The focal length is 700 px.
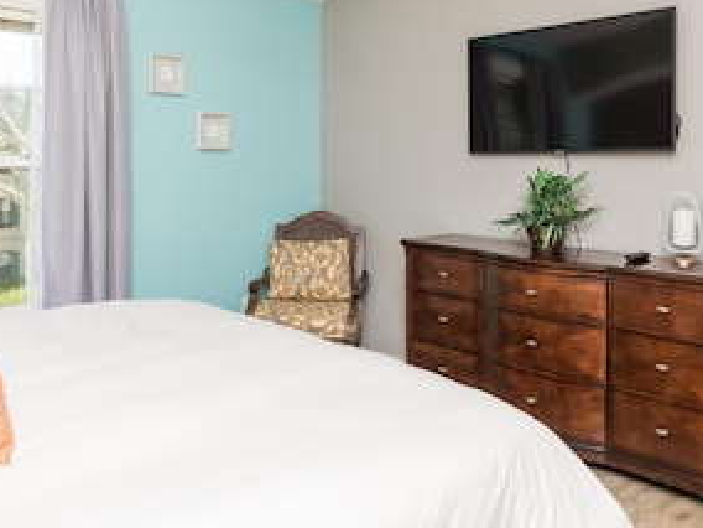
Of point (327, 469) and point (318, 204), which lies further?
point (318, 204)

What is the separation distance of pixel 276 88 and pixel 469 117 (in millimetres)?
1329

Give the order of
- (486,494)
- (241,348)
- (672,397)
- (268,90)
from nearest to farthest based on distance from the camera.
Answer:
(486,494), (241,348), (672,397), (268,90)

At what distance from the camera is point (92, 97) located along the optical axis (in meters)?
3.49

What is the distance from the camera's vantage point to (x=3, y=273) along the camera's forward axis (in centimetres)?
358

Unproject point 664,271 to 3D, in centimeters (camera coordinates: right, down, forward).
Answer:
(123, 1, 280)

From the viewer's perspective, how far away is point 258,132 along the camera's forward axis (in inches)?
172

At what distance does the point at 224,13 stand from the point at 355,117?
3.49 ft

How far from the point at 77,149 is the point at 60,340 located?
1.49 m

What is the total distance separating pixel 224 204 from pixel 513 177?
5.71 ft

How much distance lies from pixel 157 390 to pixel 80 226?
1.97 metres

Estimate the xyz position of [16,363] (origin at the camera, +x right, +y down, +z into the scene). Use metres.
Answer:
(-0.97, 0.27, 2.06)

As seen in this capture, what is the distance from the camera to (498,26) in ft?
12.0

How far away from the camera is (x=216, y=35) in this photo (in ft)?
13.3

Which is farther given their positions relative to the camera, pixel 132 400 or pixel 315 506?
pixel 132 400

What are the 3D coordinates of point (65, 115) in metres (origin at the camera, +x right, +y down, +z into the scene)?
(-1.44, -0.76, 3.42)

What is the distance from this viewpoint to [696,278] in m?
2.67

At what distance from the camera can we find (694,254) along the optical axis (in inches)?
122

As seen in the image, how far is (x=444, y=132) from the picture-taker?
158 inches

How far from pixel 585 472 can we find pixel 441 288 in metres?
1.85

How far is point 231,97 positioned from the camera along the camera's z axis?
13.8 feet

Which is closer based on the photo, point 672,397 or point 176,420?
point 176,420

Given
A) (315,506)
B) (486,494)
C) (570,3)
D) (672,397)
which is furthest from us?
(570,3)
